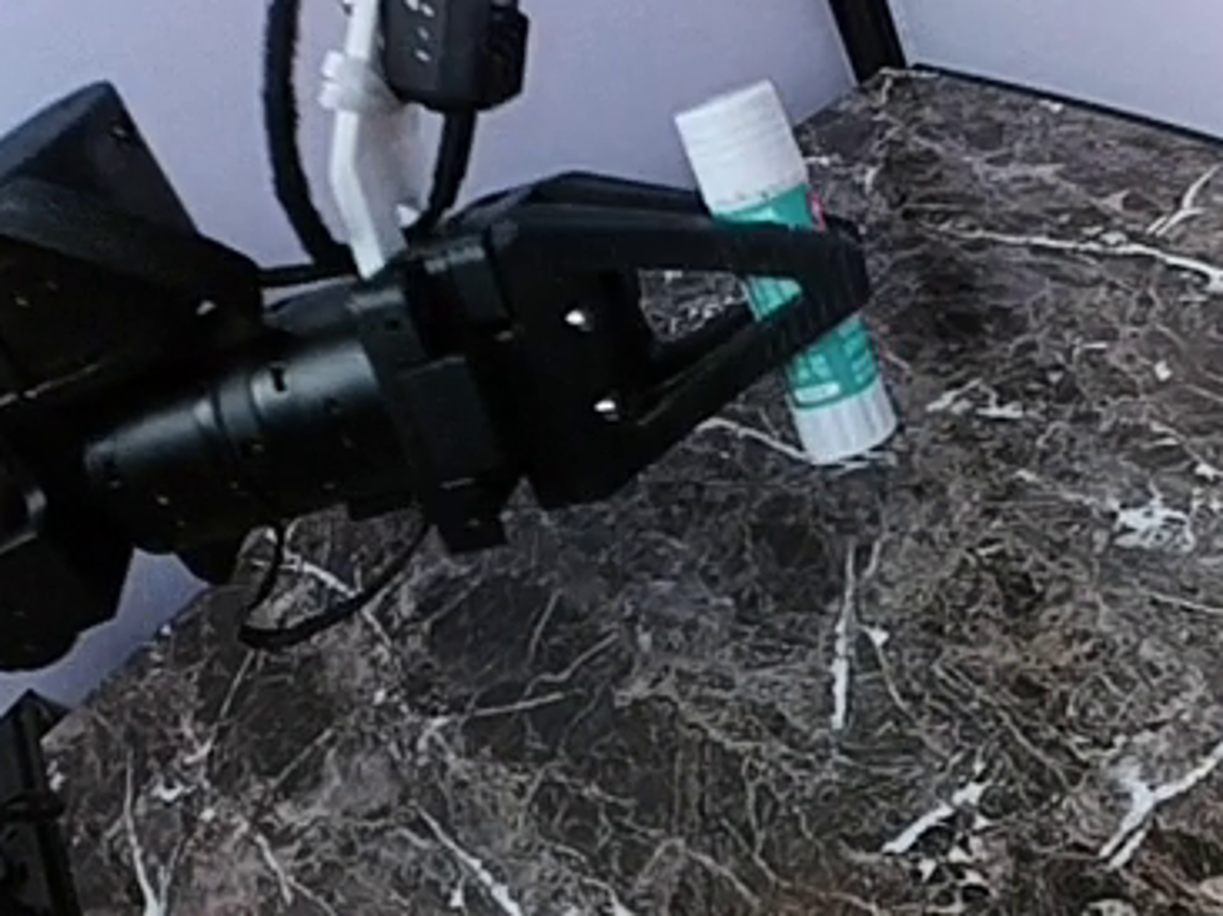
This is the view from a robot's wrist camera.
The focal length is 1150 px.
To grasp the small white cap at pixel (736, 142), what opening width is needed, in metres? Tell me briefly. My estimate is 0.023 m.
